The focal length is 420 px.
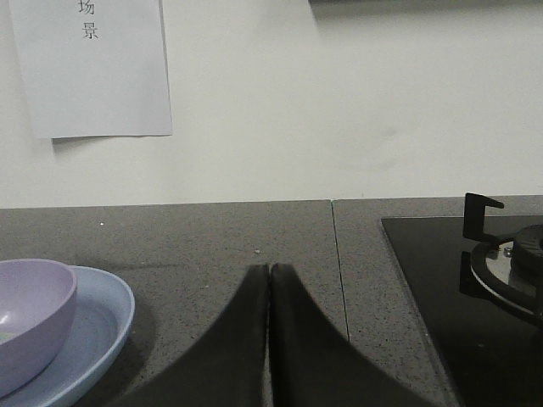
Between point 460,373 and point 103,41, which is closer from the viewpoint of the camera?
point 460,373

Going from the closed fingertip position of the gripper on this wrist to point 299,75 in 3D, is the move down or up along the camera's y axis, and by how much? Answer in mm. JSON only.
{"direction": "up", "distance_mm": 193}

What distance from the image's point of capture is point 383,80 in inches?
23.75

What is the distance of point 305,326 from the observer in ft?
0.275

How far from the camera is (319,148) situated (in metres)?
0.638

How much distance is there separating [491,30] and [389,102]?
0.518 feet

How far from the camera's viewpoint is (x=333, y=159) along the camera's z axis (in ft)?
2.103

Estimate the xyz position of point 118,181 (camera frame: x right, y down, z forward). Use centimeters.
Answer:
(-24.9, -1.0, 68.4)

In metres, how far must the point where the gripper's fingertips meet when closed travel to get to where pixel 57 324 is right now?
0.214

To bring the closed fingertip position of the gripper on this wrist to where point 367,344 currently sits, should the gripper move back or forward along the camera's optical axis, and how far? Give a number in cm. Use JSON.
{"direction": "forward", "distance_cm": 19.1}

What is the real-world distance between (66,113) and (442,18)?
0.565 m

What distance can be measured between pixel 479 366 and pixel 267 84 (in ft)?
1.505

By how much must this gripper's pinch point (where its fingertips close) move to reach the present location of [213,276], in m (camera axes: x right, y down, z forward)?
(-0.061, 0.062, 0.315)

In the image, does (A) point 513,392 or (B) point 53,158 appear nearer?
(A) point 513,392

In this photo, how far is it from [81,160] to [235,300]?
66.2 centimetres

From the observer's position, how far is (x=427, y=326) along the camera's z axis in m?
0.326

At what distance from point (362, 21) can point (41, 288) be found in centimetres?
50.2

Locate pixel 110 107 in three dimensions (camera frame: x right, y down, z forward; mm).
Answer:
(-248, -124, 651)

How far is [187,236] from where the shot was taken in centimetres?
54.8

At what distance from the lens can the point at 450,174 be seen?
63.2cm

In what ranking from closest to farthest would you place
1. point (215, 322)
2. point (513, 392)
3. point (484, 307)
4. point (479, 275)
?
point (215, 322) → point (513, 392) → point (484, 307) → point (479, 275)

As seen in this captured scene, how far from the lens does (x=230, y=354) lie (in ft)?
0.241

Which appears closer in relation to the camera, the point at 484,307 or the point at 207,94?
the point at 484,307

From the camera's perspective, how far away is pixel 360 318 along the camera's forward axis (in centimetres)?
34.5

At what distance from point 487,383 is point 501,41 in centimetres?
48.0

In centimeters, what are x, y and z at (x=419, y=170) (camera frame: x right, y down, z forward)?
(21.9, -2.7, 63.4)

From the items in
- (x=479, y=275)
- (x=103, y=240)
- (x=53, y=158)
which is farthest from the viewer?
(x=53, y=158)
